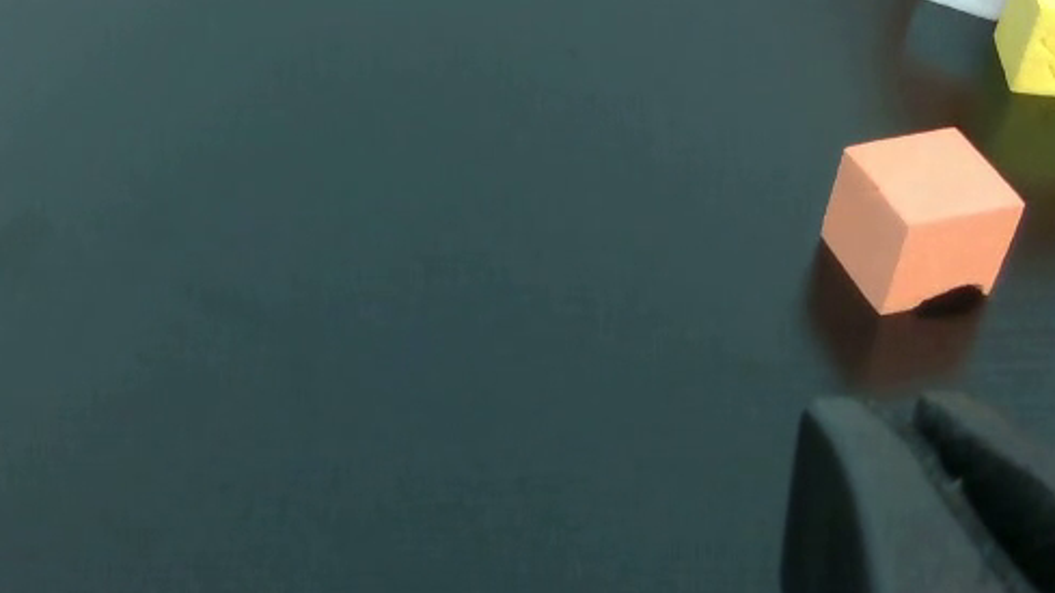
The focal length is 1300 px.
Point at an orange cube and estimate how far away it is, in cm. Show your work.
Pixel: (922, 218)
Edge pixels: (822, 242), (1016, 195)
Size in the image = sqrt((1016 - 822)^2 + (242 - 195)^2) = 200 px
Real size ≈ 6.0 cm
Depth = focal length * real size / size in the image = 1300 * 6.0 / 200 = 39.0 cm
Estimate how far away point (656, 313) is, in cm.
40.0
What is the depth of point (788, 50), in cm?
51.0
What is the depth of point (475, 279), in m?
0.413
